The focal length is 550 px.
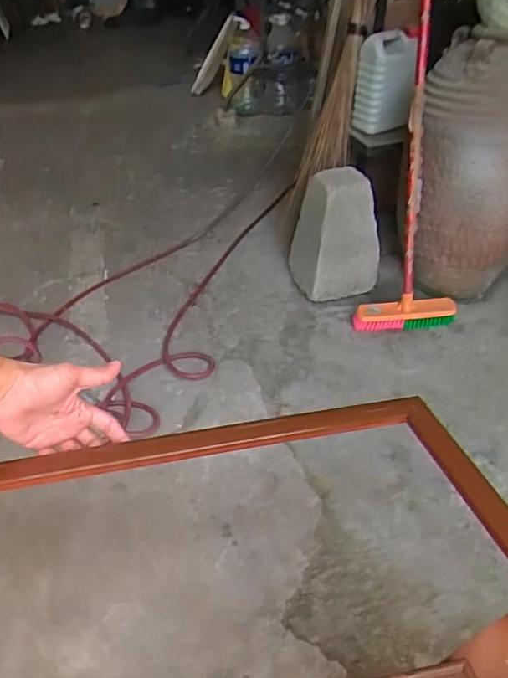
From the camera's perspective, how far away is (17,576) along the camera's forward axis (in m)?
0.936

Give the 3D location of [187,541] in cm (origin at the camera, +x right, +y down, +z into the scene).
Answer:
(-12.5, 38.3, 99.9)

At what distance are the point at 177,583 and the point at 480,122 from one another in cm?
119.0

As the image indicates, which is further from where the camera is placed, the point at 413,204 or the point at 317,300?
the point at 317,300

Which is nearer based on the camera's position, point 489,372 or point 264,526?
point 264,526

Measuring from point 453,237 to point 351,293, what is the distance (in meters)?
0.300

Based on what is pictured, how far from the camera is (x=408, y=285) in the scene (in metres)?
1.508

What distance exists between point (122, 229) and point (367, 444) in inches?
48.64

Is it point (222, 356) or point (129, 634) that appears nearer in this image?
point (129, 634)

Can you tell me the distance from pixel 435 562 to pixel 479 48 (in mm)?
1088

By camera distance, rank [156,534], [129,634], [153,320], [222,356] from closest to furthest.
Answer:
[129,634]
[156,534]
[222,356]
[153,320]

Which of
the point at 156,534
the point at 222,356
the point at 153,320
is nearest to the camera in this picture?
the point at 156,534

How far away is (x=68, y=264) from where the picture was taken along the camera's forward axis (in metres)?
1.909

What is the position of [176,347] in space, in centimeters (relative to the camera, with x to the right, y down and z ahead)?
(-20.8, 2.6, 146.5)

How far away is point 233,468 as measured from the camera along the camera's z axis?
1.129 meters

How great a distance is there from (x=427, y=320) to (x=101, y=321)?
907 millimetres

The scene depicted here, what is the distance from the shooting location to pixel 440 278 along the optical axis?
1.585 m

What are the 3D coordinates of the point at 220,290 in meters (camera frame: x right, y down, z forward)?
(-0.105, -0.145, 1.721)

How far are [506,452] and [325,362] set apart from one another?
18.18 inches

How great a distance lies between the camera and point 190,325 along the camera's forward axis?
1.576m

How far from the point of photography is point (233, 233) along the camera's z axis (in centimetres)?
197.1

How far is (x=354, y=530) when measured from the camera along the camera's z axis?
39.83 inches

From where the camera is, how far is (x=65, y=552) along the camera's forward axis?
3.195 ft
